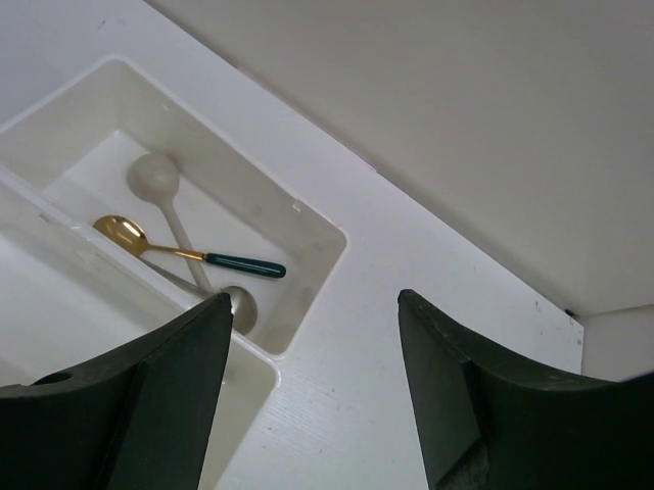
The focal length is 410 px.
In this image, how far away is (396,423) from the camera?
447 mm

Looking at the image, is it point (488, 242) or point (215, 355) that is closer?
point (215, 355)

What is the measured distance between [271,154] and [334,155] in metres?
0.089

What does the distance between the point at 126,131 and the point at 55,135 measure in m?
0.080

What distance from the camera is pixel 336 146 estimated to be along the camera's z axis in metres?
0.539

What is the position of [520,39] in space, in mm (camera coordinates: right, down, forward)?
(174, -189, 362)

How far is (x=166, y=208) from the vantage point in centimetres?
39.6

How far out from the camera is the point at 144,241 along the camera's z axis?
37.4cm

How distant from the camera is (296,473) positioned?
38.2 cm

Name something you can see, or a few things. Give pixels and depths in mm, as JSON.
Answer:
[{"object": "white spoon", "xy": [154, 179], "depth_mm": 384}, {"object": "green handle", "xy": [243, 267], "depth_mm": 409}, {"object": "silver spoon", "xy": [242, 307], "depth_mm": 399}]

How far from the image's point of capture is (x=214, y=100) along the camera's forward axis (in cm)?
47.5

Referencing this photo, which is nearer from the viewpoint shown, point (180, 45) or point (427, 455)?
point (427, 455)

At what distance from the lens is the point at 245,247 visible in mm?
429

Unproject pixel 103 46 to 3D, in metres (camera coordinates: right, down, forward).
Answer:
(-0.245, -0.219, 0.433)

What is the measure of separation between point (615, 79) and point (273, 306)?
384 millimetres

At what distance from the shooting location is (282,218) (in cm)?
40.1

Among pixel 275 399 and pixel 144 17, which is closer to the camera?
pixel 275 399

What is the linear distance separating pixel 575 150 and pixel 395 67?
0.698 feet
